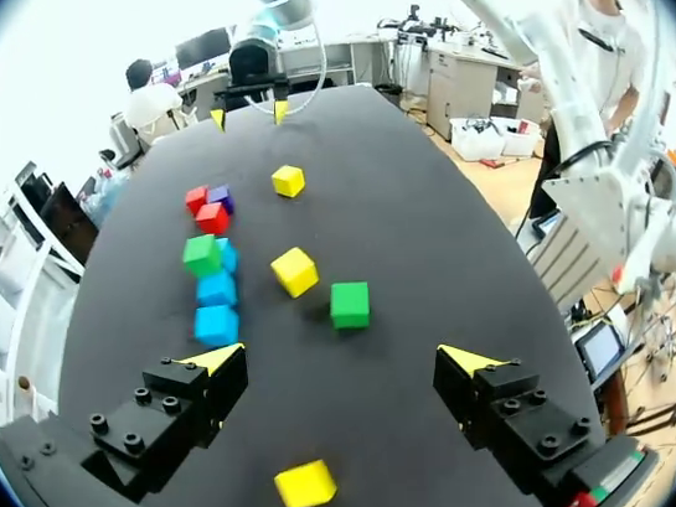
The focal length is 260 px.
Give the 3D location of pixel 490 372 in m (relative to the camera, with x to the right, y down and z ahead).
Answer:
(0.050, 0.039, 0.068)

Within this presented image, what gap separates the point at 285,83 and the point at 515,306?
466 millimetres

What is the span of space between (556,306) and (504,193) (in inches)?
60.93

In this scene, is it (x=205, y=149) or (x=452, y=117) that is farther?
(x=452, y=117)

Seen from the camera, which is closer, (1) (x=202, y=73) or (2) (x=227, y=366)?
(2) (x=227, y=366)

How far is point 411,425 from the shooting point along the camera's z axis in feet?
0.553

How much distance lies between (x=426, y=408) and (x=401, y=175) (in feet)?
0.999

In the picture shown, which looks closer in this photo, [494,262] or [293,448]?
[293,448]

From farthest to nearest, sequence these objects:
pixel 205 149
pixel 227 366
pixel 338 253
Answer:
pixel 205 149, pixel 338 253, pixel 227 366

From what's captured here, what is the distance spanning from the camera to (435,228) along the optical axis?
0.294 meters

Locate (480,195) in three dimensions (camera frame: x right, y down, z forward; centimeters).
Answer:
(20.3, -8.3, 32.6)

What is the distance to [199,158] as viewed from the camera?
47.9 cm

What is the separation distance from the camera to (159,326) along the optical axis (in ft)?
0.789

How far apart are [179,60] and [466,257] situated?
3015mm

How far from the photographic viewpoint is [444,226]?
29.6 centimetres

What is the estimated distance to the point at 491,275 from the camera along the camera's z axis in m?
0.246

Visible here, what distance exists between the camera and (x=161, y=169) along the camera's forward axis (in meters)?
0.484

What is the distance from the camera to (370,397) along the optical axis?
18.8 centimetres

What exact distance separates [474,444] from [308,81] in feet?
9.545

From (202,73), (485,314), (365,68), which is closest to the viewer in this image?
(485,314)

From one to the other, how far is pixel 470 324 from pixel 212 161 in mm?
509

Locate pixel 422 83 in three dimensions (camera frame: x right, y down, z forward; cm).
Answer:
(80.5, -162.8, 202.4)

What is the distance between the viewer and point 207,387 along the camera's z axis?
0.233 ft
